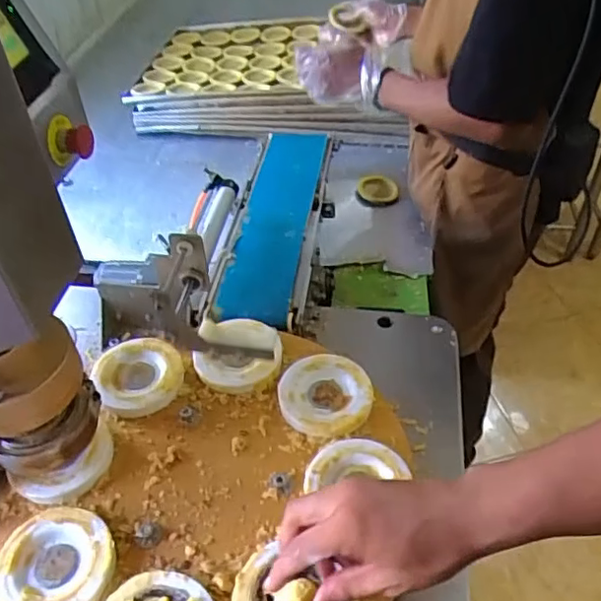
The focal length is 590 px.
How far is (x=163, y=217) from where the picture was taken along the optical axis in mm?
1009

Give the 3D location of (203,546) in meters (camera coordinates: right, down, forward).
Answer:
(-0.087, 0.221, 0.529)

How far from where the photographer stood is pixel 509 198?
878 millimetres

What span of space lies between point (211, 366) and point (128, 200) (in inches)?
20.35

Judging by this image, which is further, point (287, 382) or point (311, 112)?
point (311, 112)

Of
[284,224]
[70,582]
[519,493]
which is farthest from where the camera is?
[284,224]

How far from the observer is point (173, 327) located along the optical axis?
624 mm

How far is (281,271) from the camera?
0.777 metres

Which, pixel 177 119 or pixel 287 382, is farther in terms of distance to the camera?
pixel 177 119

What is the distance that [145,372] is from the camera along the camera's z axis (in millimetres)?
663

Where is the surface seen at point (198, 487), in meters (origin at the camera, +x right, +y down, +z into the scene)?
(-0.099, 0.181, 0.571)

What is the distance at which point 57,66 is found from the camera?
0.656 metres

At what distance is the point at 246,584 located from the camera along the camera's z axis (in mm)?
488

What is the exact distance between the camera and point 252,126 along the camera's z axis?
117.5 cm

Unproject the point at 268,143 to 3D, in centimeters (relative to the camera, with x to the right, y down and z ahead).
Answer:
(-5.6, -27.6, 103.5)

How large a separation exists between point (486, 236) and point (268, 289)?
38.1 cm

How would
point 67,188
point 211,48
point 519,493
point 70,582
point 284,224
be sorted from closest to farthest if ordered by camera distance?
point 519,493, point 70,582, point 284,224, point 67,188, point 211,48

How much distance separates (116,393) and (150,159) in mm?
688

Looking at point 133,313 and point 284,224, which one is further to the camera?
point 284,224

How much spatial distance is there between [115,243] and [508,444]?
1149mm

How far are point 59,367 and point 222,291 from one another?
0.283 metres

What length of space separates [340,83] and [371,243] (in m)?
0.249

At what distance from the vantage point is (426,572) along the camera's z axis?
1.292ft
